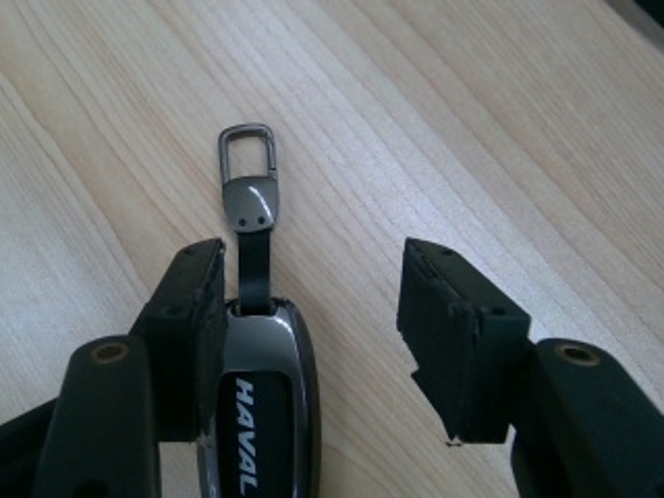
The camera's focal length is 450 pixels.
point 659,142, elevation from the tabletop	0.00 m.
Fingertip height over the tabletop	0.06 m.
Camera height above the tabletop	0.17 m.
